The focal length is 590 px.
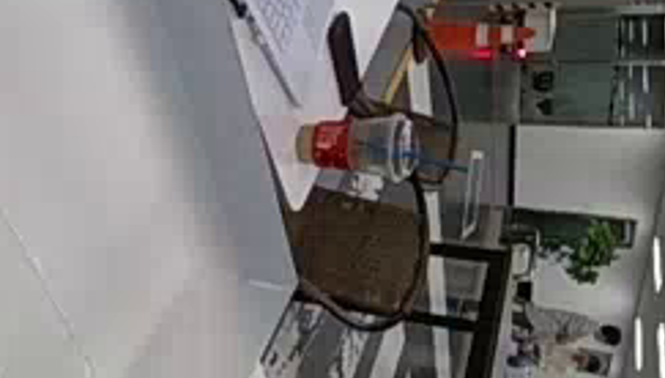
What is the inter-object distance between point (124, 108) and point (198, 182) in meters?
0.09

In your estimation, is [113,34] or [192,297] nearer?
[113,34]

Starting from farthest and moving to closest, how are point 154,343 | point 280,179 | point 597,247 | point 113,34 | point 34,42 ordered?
1. point 597,247
2. point 280,179
3. point 154,343
4. point 113,34
5. point 34,42

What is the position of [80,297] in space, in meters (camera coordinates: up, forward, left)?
(-0.065, 0.336, 0.149)

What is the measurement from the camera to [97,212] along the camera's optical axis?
0.34 metres

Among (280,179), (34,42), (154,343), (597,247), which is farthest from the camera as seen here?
(597,247)

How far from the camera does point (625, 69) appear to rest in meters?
8.24

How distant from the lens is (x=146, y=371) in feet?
1.26

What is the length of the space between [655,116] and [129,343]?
9.14m

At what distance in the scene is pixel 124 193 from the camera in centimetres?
36.5

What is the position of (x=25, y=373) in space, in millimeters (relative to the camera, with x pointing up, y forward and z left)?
(-101, 304, 167)

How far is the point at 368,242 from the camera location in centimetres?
166.0

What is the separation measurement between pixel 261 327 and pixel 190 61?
0.632 ft

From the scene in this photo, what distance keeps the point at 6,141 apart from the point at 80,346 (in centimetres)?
13.5

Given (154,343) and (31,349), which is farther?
(154,343)

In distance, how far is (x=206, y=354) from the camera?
397 millimetres

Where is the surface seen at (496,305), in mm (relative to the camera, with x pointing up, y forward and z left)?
(-294, 1571, -407)

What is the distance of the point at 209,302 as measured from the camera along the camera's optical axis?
1.421 feet

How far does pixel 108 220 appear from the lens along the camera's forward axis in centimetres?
35.3

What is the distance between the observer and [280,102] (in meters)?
0.84

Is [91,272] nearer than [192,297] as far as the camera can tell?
Yes

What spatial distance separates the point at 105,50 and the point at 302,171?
1.962 feet

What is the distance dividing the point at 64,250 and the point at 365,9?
3.033 feet
